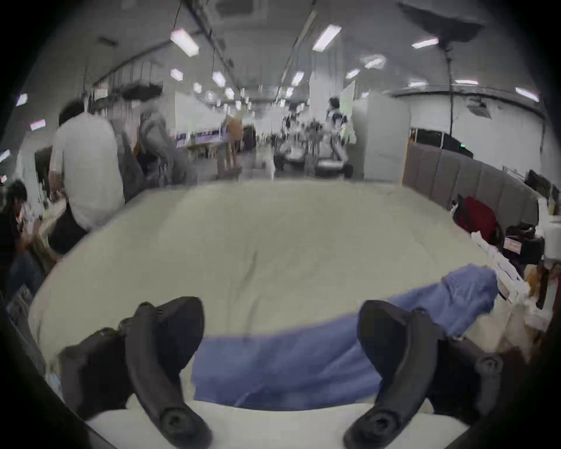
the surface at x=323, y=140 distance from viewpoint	329 cm
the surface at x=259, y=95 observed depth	596 cm
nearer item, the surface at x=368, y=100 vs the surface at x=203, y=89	the surface at x=368, y=100
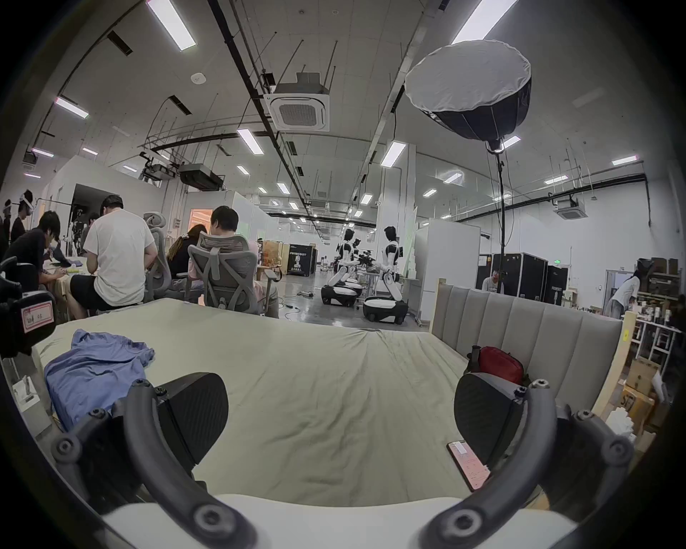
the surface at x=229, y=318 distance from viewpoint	107 cm
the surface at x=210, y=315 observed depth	106 cm
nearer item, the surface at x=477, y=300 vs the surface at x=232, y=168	the surface at x=477, y=300
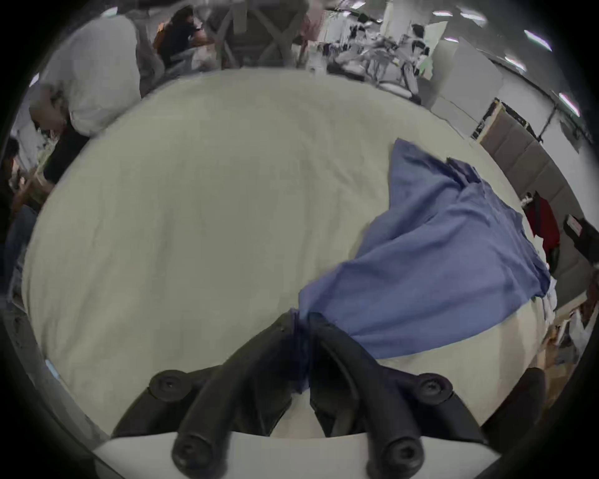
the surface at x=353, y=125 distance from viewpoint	32 cm
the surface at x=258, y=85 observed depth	42 cm
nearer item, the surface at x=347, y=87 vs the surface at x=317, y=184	the surface at x=317, y=184
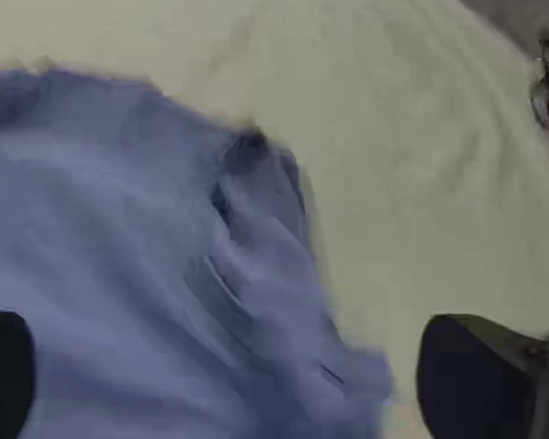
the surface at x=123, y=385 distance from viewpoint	20 cm
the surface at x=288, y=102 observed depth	41 cm
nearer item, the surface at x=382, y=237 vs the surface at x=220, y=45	the surface at x=382, y=237
